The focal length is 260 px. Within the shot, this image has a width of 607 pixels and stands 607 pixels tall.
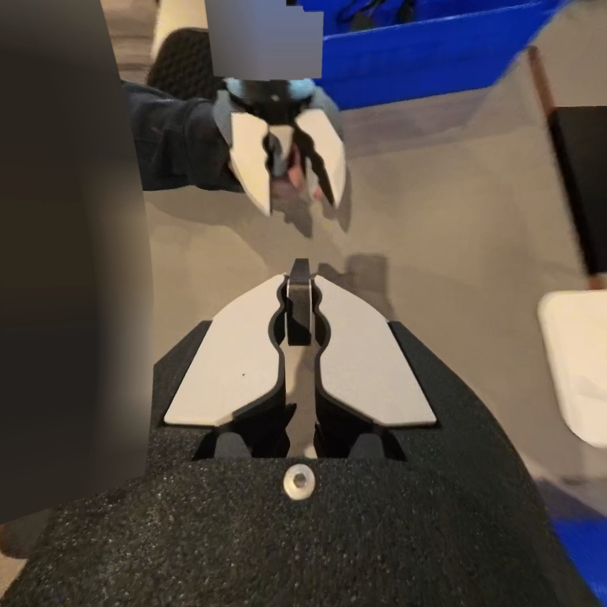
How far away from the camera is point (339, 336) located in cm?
8.8

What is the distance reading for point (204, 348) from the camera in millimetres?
82

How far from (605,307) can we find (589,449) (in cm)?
16.4

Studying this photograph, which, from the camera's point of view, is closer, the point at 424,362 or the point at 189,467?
the point at 189,467

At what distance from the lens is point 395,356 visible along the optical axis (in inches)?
3.19

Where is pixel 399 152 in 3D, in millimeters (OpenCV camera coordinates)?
(133, -212, 369)

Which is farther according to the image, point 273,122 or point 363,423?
point 273,122

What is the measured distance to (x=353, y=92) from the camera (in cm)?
35.5

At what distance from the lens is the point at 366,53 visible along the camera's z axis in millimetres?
302

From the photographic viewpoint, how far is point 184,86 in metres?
0.366

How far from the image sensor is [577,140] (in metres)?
0.373

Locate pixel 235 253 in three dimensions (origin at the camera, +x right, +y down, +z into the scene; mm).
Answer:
(-87, -64, 335)

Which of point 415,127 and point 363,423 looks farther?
point 415,127

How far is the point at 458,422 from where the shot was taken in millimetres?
63

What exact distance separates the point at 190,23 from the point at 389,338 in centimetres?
60.7

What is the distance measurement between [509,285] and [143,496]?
40.3 centimetres

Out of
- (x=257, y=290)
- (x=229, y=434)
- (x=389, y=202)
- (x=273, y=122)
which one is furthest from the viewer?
(x=389, y=202)

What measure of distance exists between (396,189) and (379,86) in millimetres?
140

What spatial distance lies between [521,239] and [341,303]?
36.5 cm

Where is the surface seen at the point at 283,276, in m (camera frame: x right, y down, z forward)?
(-0.010, -0.013, 0.123)

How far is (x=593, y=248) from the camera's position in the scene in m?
0.339

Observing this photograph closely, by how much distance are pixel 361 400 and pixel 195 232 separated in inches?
13.25

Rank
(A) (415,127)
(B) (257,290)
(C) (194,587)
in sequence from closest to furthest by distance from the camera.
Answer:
(C) (194,587) < (B) (257,290) < (A) (415,127)
